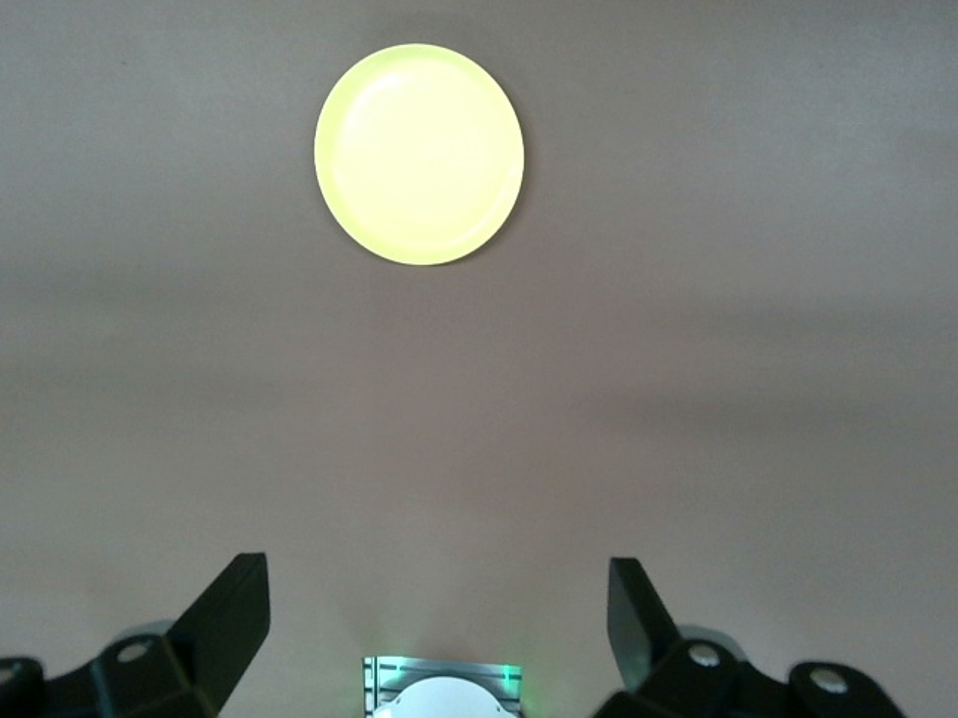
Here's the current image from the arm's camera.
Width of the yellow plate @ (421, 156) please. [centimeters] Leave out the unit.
18.4
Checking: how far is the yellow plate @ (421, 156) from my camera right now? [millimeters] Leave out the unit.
519
